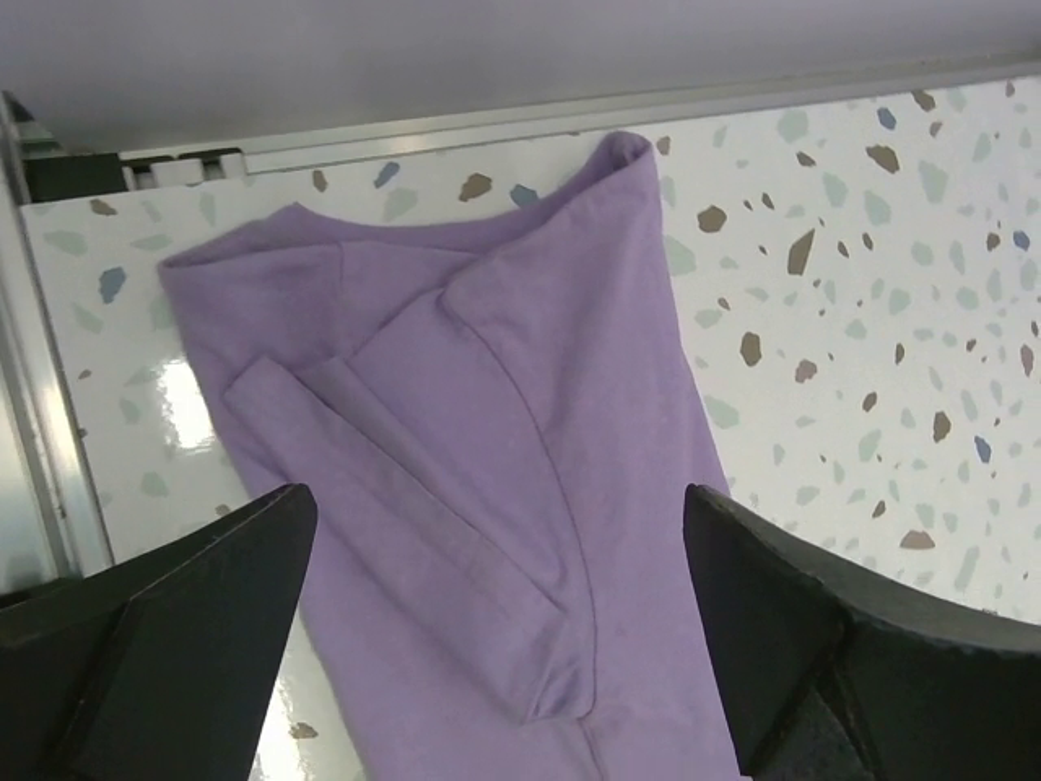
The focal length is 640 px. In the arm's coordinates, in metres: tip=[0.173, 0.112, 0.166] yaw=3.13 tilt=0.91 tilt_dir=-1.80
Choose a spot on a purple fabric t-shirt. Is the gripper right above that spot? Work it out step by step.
Purple fabric t-shirt: pixel (475, 386)
Going straight down, the gripper lands at: (420, 460)
Gap right in the image ≈ 0.027 m
Gap up in the image ≈ 0.035 m
Image right, in the arm's axes = (cos(yaw), sin(yaw)) = (cos(3.13), sin(3.13)) = (-1.000, 0.012)
Image up, in the arm's axes = (-sin(yaw), cos(yaw)) = (-0.012, -1.000)
Move = gap right × image right + gap up × image up = 0.027 × (-1.000, 0.012) + 0.035 × (-0.012, -1.000) = (-0.027, -0.035) m
Goal = tip + move = (0.173, 0.112) + (-0.027, -0.035) = (0.146, 0.077) m
Distance to move = √((-0.027)² + (-0.035)²) = 0.044 m
Lined up (within 0.02 m)? 0.044 ≥ 0.02, so no
